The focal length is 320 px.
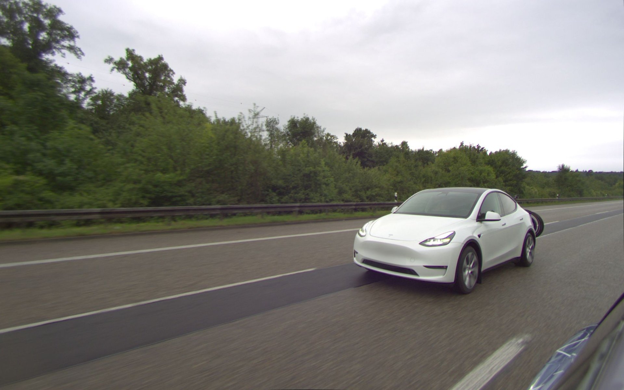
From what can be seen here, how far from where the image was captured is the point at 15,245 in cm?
821

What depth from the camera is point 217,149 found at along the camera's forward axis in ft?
57.6

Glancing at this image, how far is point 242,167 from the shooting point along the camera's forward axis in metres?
17.1

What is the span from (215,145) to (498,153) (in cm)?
4309

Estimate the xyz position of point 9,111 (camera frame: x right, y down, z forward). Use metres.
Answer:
(-13.31, -3.44, 14.42)

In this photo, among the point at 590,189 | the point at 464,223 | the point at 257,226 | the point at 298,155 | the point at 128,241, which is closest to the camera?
the point at 464,223

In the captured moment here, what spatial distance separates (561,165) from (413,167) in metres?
46.7

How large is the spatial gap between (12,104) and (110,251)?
41.0 feet

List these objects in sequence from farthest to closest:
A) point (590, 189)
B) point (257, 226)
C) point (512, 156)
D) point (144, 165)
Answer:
point (590, 189) → point (512, 156) → point (144, 165) → point (257, 226)

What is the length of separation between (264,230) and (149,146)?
11.1 metres

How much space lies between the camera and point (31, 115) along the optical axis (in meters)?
14.0

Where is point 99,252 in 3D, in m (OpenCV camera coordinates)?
(-4.85, 1.37, 7.52)

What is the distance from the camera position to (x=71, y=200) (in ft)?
40.4

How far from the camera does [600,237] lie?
1097 centimetres

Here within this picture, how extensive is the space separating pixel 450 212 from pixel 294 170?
15.0m

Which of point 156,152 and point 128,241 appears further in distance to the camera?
point 156,152

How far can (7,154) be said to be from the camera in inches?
510

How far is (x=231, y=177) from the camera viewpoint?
17.9 metres

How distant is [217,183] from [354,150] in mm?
40894

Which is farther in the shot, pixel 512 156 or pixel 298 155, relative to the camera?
pixel 512 156

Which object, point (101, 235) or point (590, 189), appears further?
point (590, 189)

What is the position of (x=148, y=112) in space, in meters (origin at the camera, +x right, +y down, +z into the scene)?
(-7.45, -3.52, 15.05)

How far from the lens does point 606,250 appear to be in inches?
336
